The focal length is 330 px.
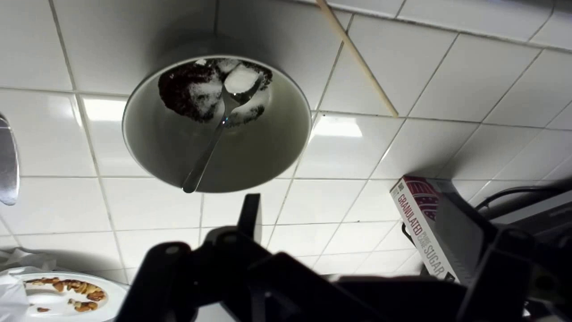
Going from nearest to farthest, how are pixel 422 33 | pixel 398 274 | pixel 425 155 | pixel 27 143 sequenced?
pixel 422 33 → pixel 27 143 → pixel 425 155 → pixel 398 274

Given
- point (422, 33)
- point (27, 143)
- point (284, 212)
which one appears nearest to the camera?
point (422, 33)

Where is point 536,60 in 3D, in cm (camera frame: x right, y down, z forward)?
(25.7, -10.7, 34.0)

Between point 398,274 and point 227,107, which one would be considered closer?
point 227,107

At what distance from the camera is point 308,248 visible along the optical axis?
571mm

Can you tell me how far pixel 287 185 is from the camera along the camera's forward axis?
1.408 ft

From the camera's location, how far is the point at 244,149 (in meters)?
0.33

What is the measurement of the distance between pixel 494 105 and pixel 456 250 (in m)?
0.31

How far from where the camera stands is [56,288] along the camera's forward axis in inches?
18.87

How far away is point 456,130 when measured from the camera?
404mm

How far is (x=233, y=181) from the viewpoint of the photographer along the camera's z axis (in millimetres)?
316

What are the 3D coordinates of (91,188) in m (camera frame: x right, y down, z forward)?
(-0.225, 0.028, 0.375)

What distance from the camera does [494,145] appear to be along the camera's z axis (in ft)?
1.44

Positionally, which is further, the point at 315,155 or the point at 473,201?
the point at 473,201

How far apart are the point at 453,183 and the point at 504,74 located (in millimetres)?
192

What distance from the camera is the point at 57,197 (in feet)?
1.23

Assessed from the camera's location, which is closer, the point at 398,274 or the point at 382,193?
the point at 382,193

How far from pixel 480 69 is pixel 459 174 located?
18.5 centimetres

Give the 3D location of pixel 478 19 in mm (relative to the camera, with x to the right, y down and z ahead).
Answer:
(170, -128, 293)

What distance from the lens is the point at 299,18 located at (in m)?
0.27

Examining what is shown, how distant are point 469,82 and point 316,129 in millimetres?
169

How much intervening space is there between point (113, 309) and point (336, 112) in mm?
503

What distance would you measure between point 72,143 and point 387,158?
35.5cm
